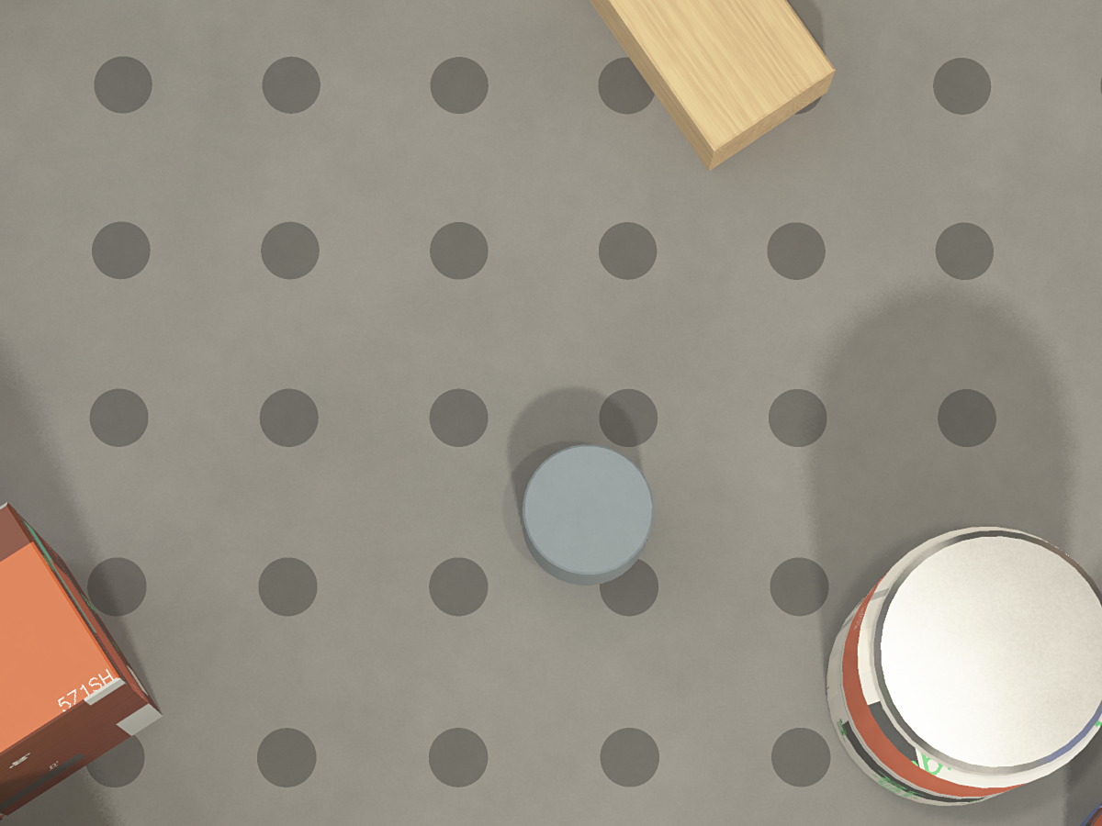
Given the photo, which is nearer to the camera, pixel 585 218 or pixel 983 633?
pixel 983 633

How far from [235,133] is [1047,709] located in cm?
34.5

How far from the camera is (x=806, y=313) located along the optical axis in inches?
55.24

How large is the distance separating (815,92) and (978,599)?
0.220 meters

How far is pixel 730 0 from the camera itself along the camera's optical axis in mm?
1381

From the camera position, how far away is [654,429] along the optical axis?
139.7 cm

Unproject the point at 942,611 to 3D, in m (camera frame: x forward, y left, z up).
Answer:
(1.247, -0.113, -0.057)

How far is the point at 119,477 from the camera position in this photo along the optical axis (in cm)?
139.3

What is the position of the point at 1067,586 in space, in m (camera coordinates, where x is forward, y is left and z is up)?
(1.248, -0.150, -0.050)

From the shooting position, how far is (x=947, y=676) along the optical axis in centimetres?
124.4

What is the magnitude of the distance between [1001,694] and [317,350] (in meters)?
0.277

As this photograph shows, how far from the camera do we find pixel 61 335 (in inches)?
55.06

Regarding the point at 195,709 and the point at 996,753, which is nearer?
the point at 996,753

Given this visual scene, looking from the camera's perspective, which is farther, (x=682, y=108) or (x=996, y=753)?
(x=682, y=108)

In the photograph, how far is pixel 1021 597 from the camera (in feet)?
4.094

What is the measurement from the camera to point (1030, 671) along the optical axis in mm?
1245

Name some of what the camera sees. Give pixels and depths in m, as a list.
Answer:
- jar (970, 667): 1.245 m

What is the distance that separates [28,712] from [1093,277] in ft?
1.297
